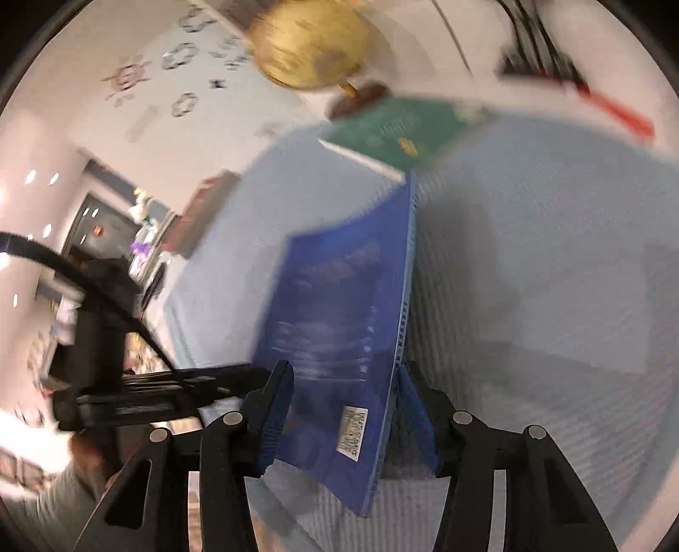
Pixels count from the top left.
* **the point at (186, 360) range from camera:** 0.343m
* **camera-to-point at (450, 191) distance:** 0.201m
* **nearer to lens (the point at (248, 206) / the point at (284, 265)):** the point at (284, 265)
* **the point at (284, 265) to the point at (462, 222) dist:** 0.186m
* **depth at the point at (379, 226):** 0.196m
